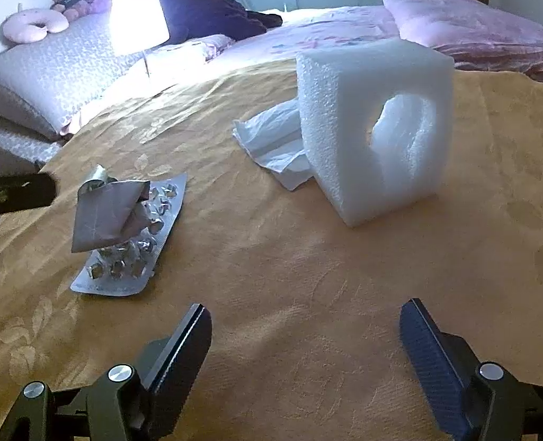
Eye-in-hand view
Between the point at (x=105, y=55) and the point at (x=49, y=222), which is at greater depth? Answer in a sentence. That's the point at (x=105, y=55).
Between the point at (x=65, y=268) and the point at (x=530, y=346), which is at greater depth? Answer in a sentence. That's the point at (x=65, y=268).
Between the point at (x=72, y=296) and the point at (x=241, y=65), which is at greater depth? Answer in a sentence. That's the point at (x=241, y=65).
